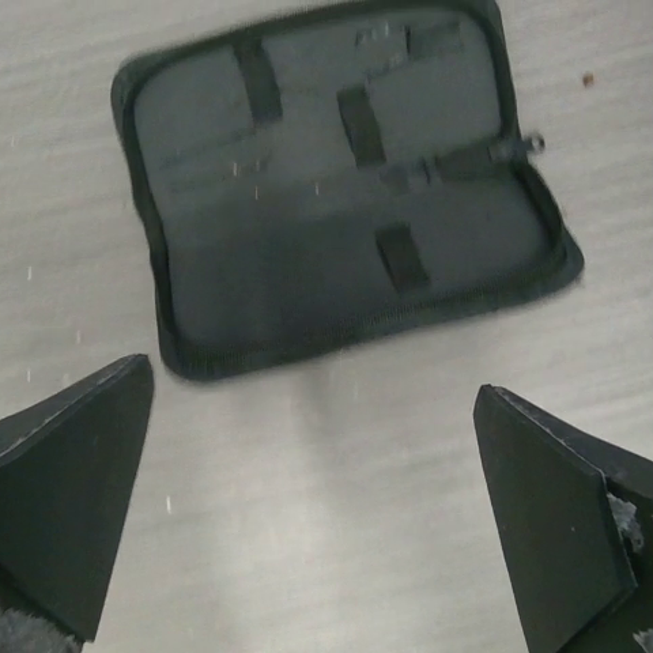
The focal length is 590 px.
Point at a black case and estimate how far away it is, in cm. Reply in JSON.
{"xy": [344, 203], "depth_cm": 32.5}
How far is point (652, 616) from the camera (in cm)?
7.0
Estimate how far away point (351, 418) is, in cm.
33.1
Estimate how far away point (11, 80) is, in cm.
34.1
